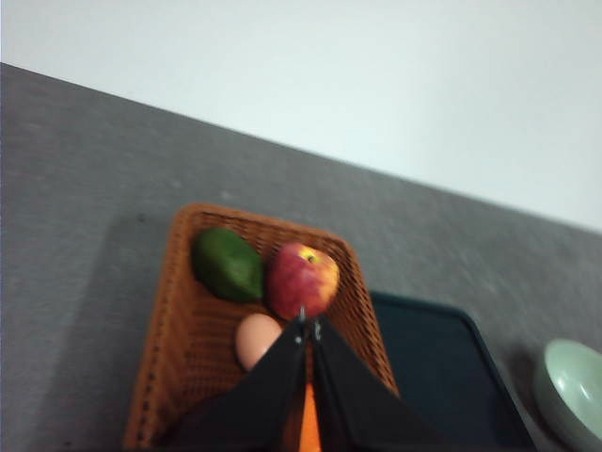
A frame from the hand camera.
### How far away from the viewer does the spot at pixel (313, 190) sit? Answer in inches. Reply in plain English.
The spot at pixel (313, 190) is at a depth of 27 inches.

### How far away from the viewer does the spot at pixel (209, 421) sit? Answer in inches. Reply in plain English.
The spot at pixel (209, 421) is at a depth of 3 inches.

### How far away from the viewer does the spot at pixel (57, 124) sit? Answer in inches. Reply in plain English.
The spot at pixel (57, 124) is at a depth of 22 inches.

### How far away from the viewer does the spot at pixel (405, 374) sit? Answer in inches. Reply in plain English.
The spot at pixel (405, 374) is at a depth of 18 inches.

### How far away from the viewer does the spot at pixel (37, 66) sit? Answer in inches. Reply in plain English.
The spot at pixel (37, 66) is at a depth of 24 inches.

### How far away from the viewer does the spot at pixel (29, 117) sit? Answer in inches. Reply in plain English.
The spot at pixel (29, 117) is at a depth of 21 inches.

